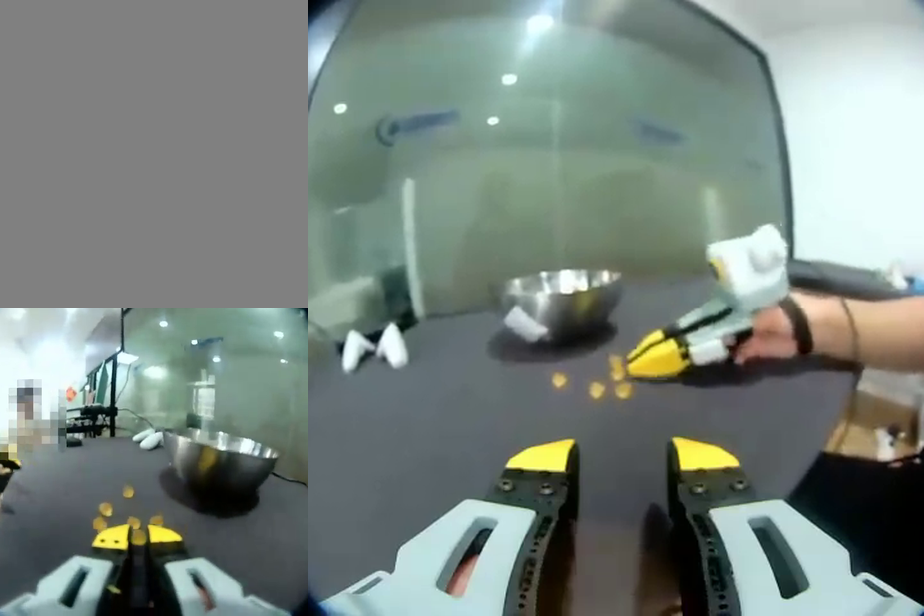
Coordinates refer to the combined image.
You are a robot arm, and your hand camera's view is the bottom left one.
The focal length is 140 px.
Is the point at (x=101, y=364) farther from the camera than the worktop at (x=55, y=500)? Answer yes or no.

yes

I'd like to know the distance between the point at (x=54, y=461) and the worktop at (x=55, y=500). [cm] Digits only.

20.0

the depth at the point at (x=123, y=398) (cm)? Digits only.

125.0

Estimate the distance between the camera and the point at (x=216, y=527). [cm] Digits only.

14.1

